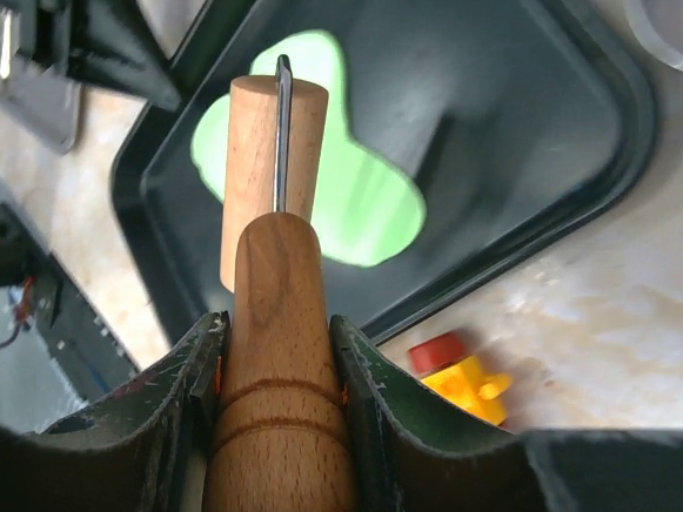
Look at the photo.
> What is the depth value of pixel (380, 18)?
approximately 27.4 centimetres
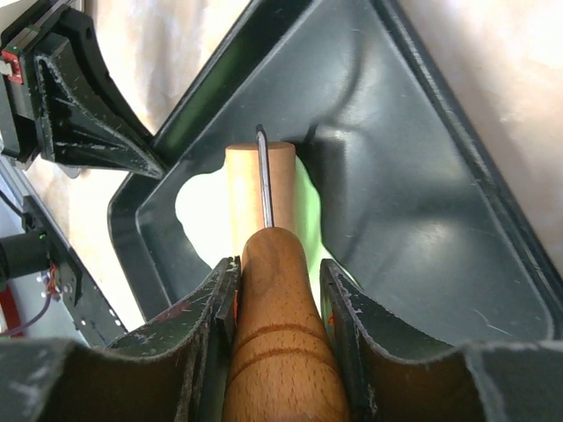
> What is the depth value of pixel (75, 224)?
approximately 52.5 centimetres
